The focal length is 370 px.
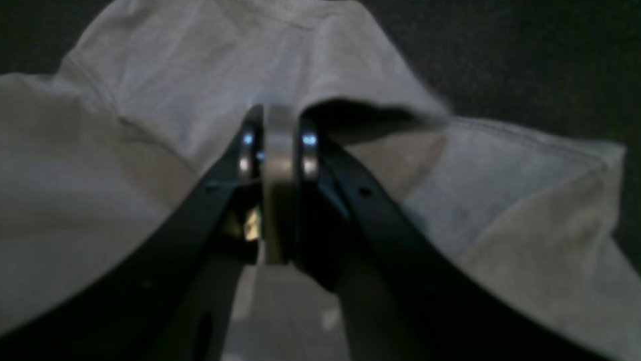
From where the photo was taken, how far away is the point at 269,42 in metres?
0.158

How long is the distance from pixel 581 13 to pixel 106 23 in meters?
0.213

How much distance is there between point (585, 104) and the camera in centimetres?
16.4

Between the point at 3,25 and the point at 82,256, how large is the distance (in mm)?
139

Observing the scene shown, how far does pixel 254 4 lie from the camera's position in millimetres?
160

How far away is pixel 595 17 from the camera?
162 millimetres

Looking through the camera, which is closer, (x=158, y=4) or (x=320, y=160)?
(x=320, y=160)

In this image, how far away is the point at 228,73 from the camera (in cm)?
15.9

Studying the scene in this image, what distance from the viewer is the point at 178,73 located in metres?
0.161

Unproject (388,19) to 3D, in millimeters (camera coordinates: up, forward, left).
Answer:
(74, 168, -31)

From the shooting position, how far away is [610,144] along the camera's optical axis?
0.162m

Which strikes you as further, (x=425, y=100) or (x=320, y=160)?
(x=425, y=100)

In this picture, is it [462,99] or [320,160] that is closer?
[320,160]

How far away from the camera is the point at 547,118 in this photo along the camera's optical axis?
16.5 cm

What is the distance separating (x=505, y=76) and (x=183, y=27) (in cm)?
14.6

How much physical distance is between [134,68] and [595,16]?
205 millimetres

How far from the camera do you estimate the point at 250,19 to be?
16.0cm

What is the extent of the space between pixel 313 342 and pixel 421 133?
0.105 metres

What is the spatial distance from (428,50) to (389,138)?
0.047m

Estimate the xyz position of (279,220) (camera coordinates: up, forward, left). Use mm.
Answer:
(-10, 92, 11)

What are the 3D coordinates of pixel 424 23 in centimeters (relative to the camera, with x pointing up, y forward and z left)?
(7.1, 16.7, -4.7)
